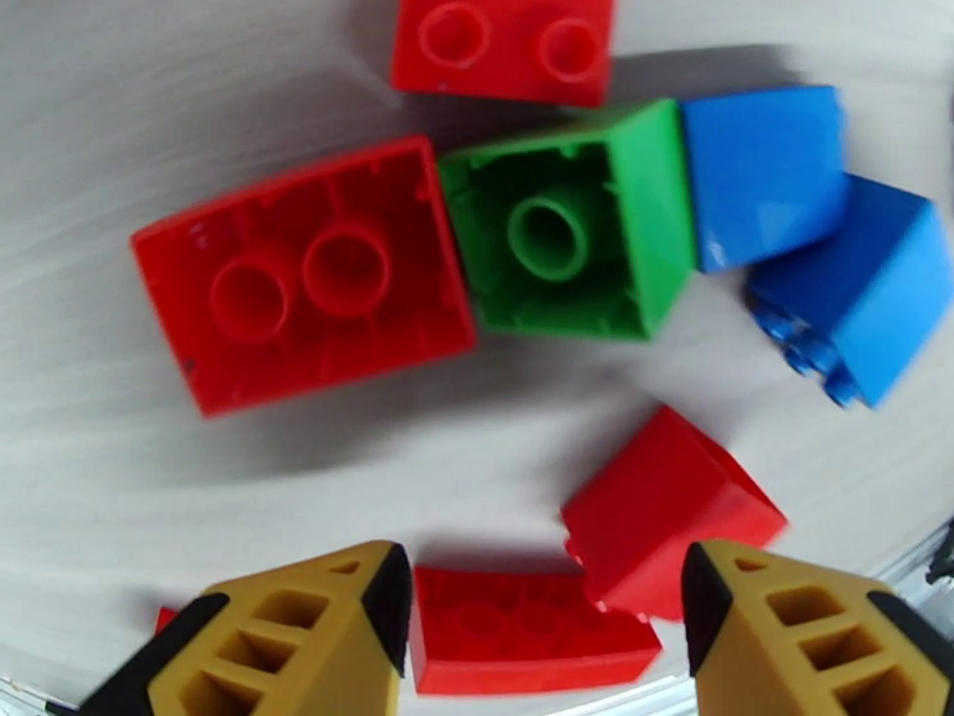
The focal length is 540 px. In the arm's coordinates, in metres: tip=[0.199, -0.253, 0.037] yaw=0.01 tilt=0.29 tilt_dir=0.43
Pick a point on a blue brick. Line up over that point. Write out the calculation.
Blue brick: at (762, 173)
Where the gripper would land: (503, 476)
Gap right in the image ≈ 0.045 m
Gap up in the image ≈ 0.070 m
Image right, in the arm's axes = (cos(yaw), sin(yaw)) = (cos(0.01), sin(0.01)) = (1.000, 0.010)
Image up, in the arm's axes = (-sin(yaw), cos(yaw)) = (-0.010, 1.000)
Move = gap right · image right + gap up · image up = 0.045 · (1.000, 0.010) + 0.070 · (-0.010, 1.000) = (0.044, 0.070) m
Goal = tip + move = (0.199, -0.253) + (0.044, 0.070) = (0.243, -0.183) m
Distance to move = √(0.044² + 0.070²) = 0.083 m
Lined up already (within 0.02 m)? 0.083 ≥ 0.02, so no
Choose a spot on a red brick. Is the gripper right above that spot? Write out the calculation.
Red brick: at (300, 276)
Where the gripper would land: (503, 476)
Gap right in the image ≈ -0.033 m
Gap up in the image ≈ 0.056 m
Image right, in the arm's axes = (cos(yaw), sin(yaw)) = (cos(0.01), sin(0.01)) = (1.000, 0.010)
Image up, in the arm's axes = (-sin(yaw), cos(yaw)) = (-0.010, 1.000)
Move = gap right · image right + gap up · image up = -0.033 · (1.000, 0.010) + 0.056 · (-0.010, 1.000) = (-0.034, 0.056) m
Goal = tip + move = (0.199, -0.253) + (-0.034, 0.056) = (0.165, -0.197) m
Distance to move = √((-0.034)² + 0.056²) = 0.066 m
Lined up (within 0.02 m)? 0.066 ≥ 0.02, so no
